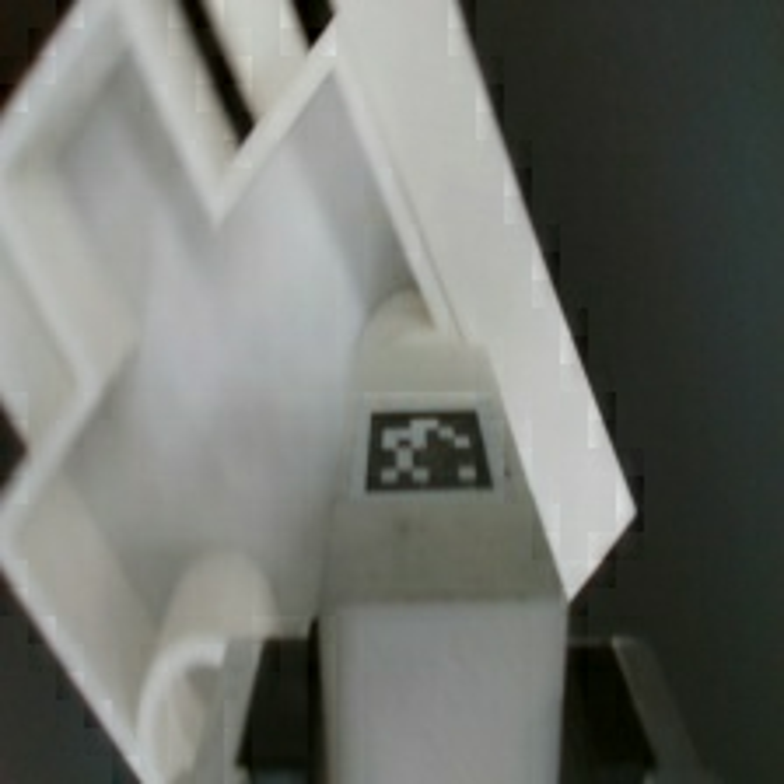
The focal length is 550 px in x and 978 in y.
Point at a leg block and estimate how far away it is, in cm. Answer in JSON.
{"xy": [432, 526], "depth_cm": 7.7}
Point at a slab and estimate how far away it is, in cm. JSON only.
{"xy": [211, 316], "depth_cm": 15.0}
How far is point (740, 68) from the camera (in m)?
0.152
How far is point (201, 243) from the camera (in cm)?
14.6
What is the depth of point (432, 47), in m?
0.117
